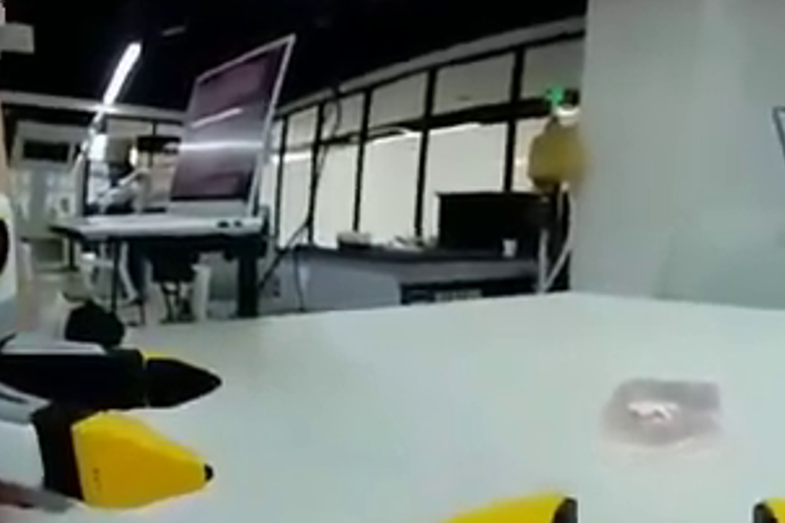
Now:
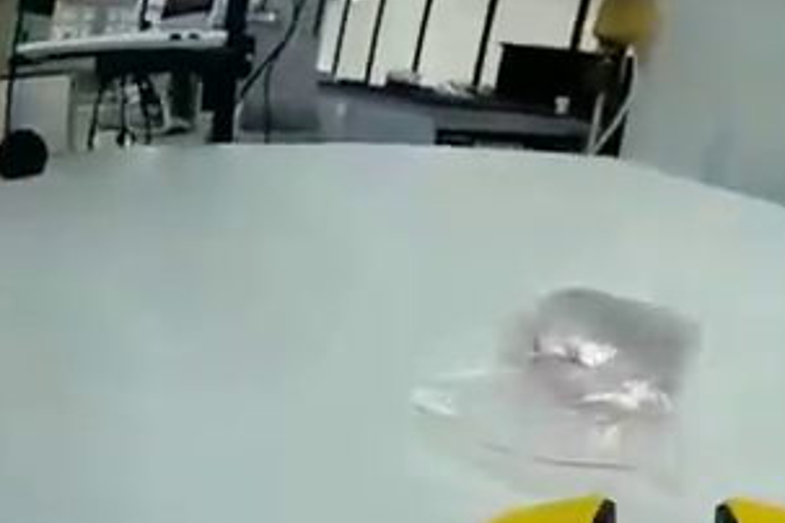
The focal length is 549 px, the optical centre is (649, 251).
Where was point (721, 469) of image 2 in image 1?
[753, 453]
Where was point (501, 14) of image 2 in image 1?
[431, 163]
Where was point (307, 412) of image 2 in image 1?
[517, 469]
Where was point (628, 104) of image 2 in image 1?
[570, 238]
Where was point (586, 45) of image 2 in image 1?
[520, 185]
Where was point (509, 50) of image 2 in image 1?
[445, 199]
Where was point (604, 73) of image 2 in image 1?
[544, 211]
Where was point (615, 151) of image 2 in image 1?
[566, 285]
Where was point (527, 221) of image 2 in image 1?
[554, 351]
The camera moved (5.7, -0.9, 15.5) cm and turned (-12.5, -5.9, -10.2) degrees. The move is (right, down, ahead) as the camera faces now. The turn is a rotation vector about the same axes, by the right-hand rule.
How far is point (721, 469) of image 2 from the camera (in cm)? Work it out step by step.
Match in image 1: (753, 453)
Lens distortion: too large to triangulate
Depth by eye ≈ 18.0 cm
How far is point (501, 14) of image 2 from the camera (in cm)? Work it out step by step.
Match in image 1: (431, 163)
Lens distortion: too large to triangulate
Depth by eye ≈ 411.8 cm
